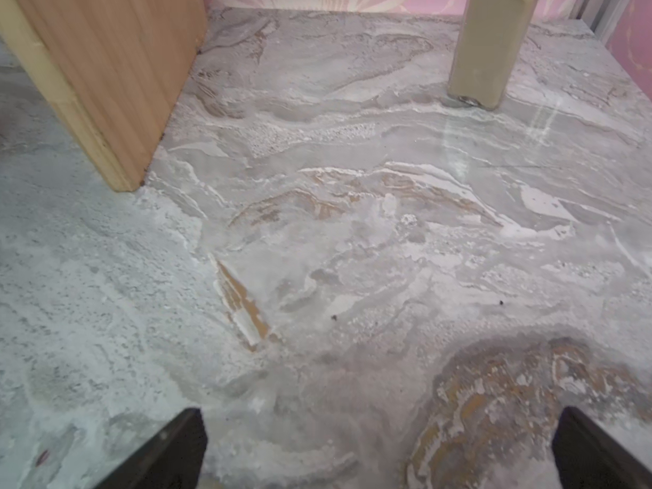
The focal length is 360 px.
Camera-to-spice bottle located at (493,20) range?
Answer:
21.7 cm.
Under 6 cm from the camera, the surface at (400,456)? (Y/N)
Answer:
N.
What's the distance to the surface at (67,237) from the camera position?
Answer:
21.7 cm.
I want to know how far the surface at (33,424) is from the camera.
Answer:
16.6 cm.
